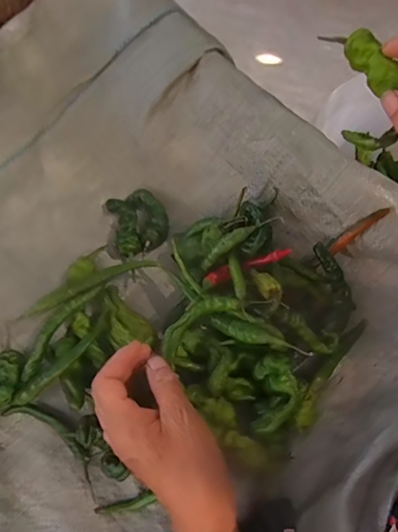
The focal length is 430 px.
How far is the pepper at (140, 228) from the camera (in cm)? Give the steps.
Edge pixels: (131, 194), (148, 252)
Actual size ≈ 6.5 cm
Apparent size = √((148 - 131)² + (252 - 194)²) = 60 px
Depth = focal length · actual size / apparent size = 430 · 6.5 / 60 = 46.6 cm
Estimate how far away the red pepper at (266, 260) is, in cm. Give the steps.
Edge pixels: (208, 282), (290, 249)
Actual size ≈ 8.3 cm
Apparent size = √((290 - 208)² + (282 - 249)²) = 88 px
Depth = focal length · actual size / apparent size = 430 · 8.3 / 88 = 40.6 cm
